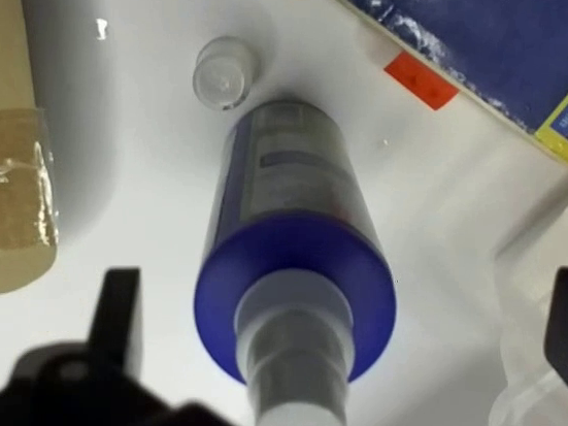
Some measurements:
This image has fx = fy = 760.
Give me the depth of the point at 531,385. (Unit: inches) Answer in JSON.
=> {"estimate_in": 9.1}
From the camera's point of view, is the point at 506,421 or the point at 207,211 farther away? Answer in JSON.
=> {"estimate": "point at 207,211"}
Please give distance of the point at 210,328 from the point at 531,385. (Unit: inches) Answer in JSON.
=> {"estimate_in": 4.0}
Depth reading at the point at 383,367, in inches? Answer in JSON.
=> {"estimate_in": 14.1}
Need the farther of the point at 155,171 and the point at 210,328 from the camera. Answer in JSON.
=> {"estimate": "point at 155,171"}
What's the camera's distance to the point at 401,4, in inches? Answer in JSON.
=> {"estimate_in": 10.1}
